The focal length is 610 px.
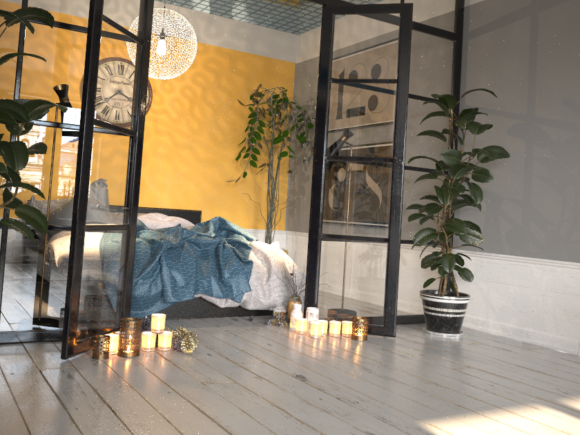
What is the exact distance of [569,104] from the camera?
418 cm

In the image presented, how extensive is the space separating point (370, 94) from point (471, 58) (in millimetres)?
1243

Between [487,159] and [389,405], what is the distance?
2219 millimetres

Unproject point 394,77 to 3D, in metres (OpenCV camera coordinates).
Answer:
(0.73, -0.98, 4.21)

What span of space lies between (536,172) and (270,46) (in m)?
3.79

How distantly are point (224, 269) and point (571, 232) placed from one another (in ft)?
7.88

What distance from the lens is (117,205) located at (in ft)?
11.3

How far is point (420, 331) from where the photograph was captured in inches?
180

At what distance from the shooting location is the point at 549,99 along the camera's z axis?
4323mm

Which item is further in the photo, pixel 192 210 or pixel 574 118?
pixel 192 210

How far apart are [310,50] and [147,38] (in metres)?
3.72

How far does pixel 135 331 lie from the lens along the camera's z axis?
3235 millimetres

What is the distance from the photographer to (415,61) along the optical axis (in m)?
4.80

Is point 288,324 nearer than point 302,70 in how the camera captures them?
Yes

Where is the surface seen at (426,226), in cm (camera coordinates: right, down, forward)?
(109, 7, 491)

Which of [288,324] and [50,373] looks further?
[288,324]

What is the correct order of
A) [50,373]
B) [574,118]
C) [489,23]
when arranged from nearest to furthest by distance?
[50,373] < [574,118] < [489,23]

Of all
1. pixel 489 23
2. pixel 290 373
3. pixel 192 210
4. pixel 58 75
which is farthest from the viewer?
pixel 192 210

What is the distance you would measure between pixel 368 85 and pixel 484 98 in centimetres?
115

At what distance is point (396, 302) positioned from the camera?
4.19 m

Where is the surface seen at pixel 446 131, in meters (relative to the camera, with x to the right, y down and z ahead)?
(1.18, -0.65, 4.57)

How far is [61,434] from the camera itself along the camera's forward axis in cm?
213

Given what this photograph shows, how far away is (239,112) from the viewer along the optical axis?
22.8 ft
